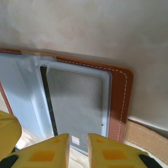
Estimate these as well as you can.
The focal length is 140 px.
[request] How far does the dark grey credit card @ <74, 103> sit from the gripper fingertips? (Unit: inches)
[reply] About 1.1in
